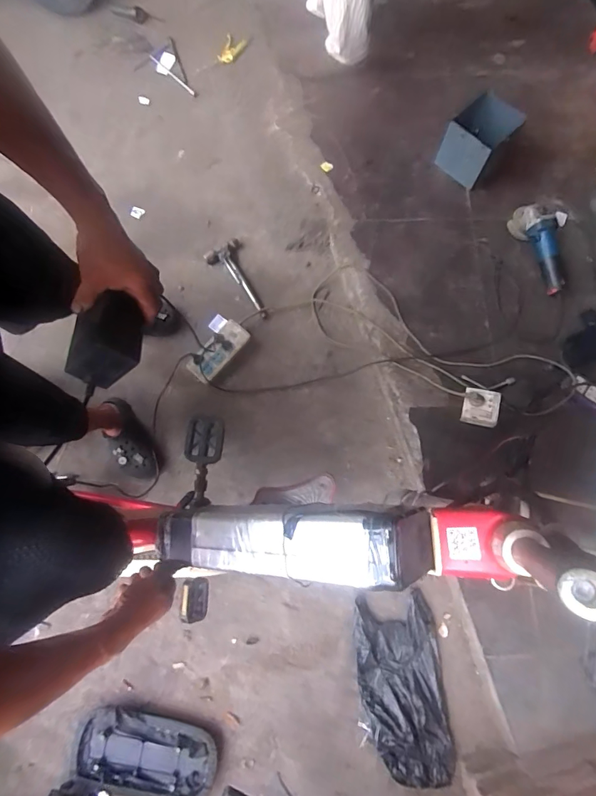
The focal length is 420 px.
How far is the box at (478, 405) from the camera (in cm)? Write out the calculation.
Edges: (462, 404), (499, 411)
Actual span ≈ 9.9 cm
Span in the image = √((499 − 462)² + (411 − 404)²) = 38 px
Depth = focal length × actual span ÷ span in the image = 420 × 9.9 ÷ 38 = 109.4 cm
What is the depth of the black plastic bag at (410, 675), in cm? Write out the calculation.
Edges: (410, 589), (442, 788)
Actual span ≈ 48.4 cm
Span in the image = √((442 − 410)² + (788 − 589)²) = 202 px
Depth = focal length × actual span ÷ span in the image = 420 × 48.4 ÷ 202 = 100.6 cm
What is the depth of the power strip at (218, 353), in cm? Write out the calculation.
Edges: (237, 323), (193, 376)
Actual span ≈ 19.9 cm
Span in the image = √((237 − 193)² + (376 − 323)²) = 69 px
Depth = focal length × actual span ÷ span in the image = 420 × 19.9 ÷ 69 = 121.1 cm
